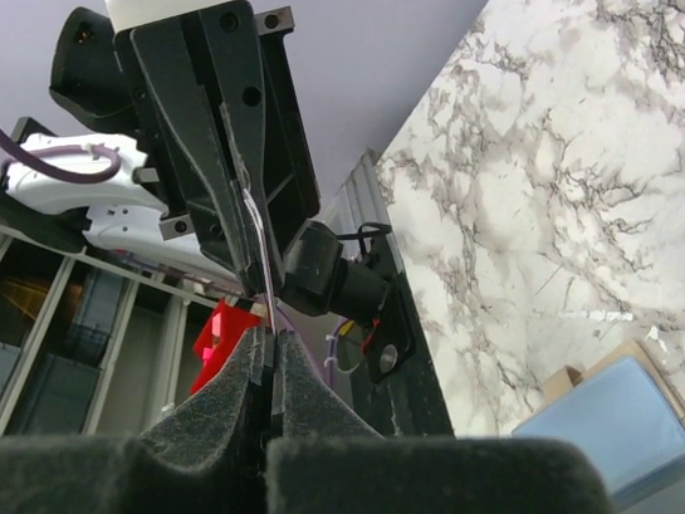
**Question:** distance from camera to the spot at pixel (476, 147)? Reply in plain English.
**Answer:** From where the picture was taken, the spot at pixel (476, 147) is about 58.1 centimeters away.

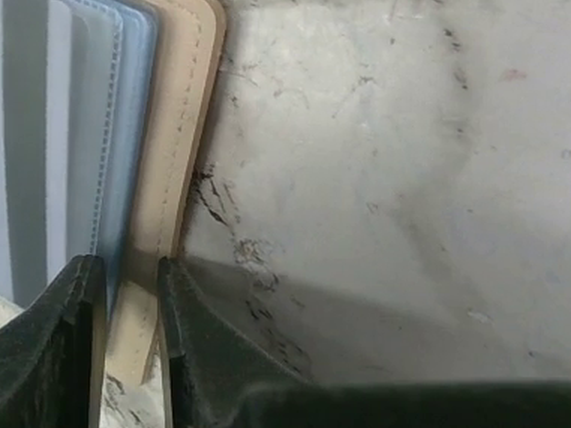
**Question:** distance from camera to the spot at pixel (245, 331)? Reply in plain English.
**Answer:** From where the picture was taken, the spot at pixel (245, 331) is about 14.6 centimeters away.

